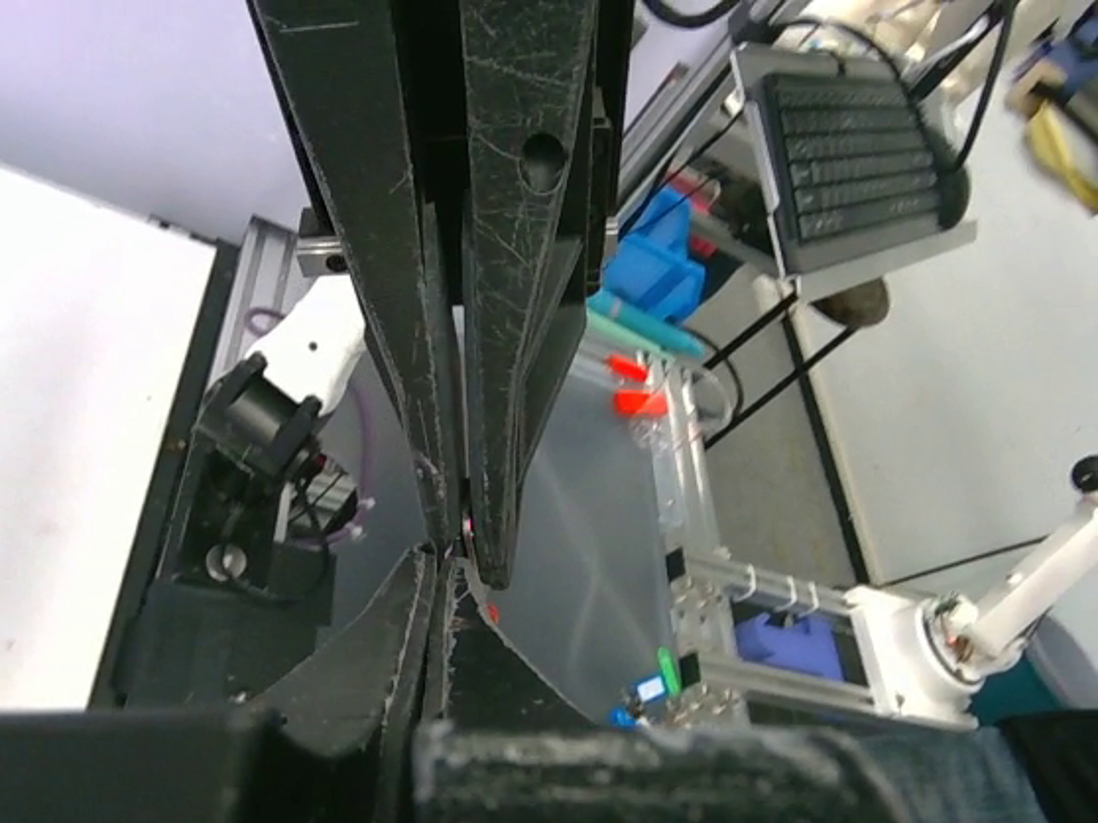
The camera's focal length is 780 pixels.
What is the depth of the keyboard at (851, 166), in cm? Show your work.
True size ≈ 12.5 cm
Edge pixels: (839, 78), (861, 232)
Size in pixels = sqrt((861 - 839)^2 + (232 - 78)^2) = 156 px
Distance = focal length * true size / size in pixels = 780 * 12.5 / 156 = 62.5 cm
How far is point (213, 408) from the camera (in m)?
0.53
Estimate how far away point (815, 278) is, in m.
0.59
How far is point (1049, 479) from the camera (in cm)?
193.3
